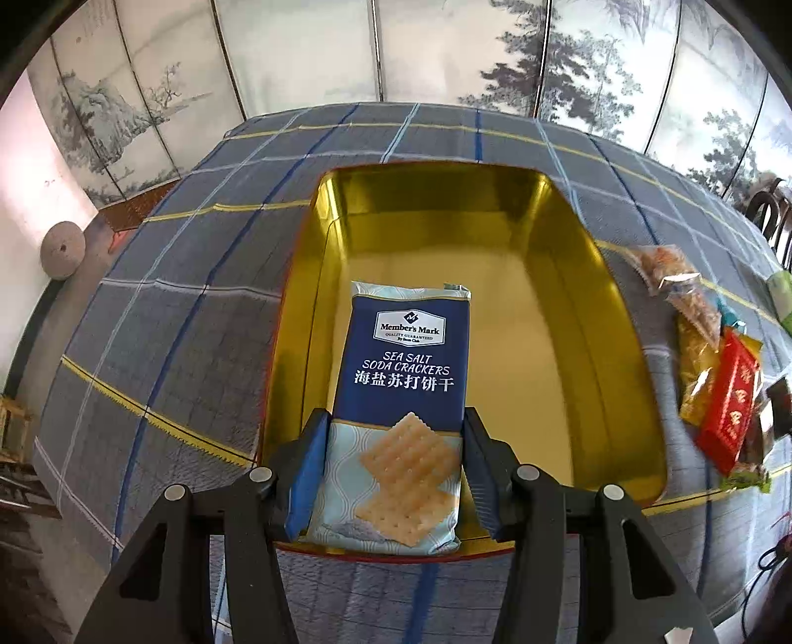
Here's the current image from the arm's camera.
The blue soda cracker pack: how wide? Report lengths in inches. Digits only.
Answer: 1.9
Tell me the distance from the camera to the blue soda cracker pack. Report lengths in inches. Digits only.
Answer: 3.8
